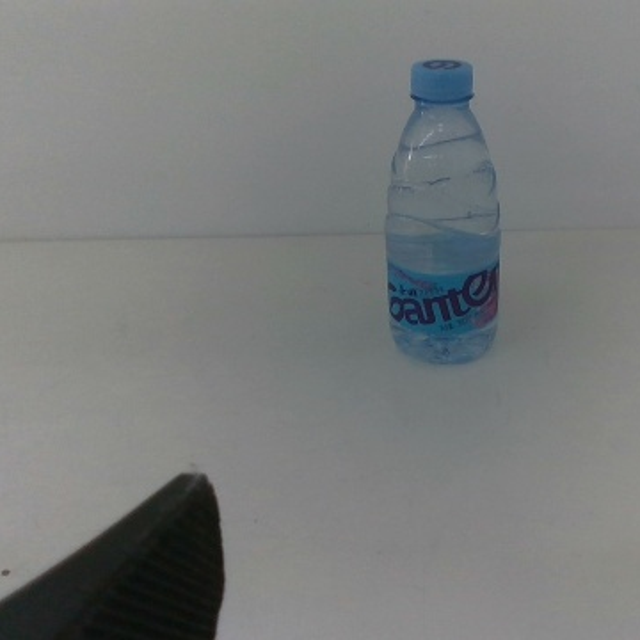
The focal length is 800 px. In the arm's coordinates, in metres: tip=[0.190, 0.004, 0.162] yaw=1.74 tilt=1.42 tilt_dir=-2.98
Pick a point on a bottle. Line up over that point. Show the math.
Bottle: at (441, 223)
Where the gripper would land: below the picture
Error right in the picture ≈ 0.003 m
Error up in the picture ≈ 0.304 m
Picture right, in the arm's axes = (cos(yaw), sin(yaw)) = (cos(1.74), sin(1.74)) = (-0.168, 0.986)
Picture up, in the arm's axes = (-sin(yaw), cos(yaw)) = (-0.986, -0.168)
Move = error right · picture right + error up · picture up = 0.003 · (-0.168, 0.986) + 0.304 · (-0.986, -0.168) = (-0.300, -0.048) m
New position = tip + move = (0.190, 0.004) + (-0.300, -0.048) = (-0.110, -0.044) m
Distance to move = √((-0.300)² + (-0.048)²) = 0.304 m
Lined up before moving (within 0.02 m)? 0.304 ≥ 0.02, so no
